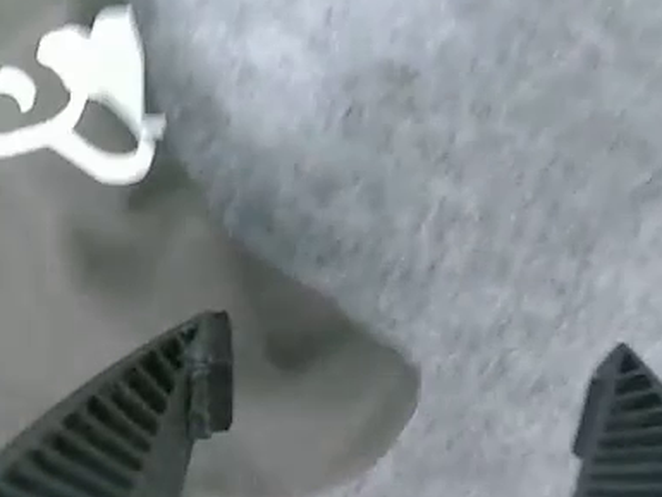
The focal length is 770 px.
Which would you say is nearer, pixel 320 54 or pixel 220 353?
pixel 220 353

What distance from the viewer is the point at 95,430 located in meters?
0.099

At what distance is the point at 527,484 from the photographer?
0.713 feet

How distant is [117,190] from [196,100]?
0.029 meters

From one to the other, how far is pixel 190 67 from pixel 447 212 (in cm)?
7.4

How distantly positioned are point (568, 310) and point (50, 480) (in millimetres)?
155

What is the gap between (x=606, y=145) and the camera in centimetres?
20.5

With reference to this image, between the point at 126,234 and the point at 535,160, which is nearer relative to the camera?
the point at 126,234

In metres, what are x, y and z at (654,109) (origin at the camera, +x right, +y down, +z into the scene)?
(0.084, -0.036, 0.206)

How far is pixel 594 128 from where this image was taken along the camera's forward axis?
0.204 m

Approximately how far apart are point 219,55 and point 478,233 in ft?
0.262

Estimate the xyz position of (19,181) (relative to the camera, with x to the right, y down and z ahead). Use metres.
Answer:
(-0.070, -0.015, 0.171)

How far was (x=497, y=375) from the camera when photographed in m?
0.211

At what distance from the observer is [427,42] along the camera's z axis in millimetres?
192

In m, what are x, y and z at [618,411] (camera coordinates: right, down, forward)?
(0.038, 0.022, 0.108)

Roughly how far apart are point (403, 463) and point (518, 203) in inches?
2.94

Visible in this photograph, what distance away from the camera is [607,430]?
0.344 feet

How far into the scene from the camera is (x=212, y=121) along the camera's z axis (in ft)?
0.609

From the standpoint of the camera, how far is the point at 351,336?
0.195 metres

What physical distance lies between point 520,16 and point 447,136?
3.5 centimetres

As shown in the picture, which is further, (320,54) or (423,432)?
(423,432)

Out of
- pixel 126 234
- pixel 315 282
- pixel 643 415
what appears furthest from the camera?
pixel 315 282

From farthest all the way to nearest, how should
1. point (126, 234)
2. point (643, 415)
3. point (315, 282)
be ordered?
point (315, 282) → point (126, 234) → point (643, 415)
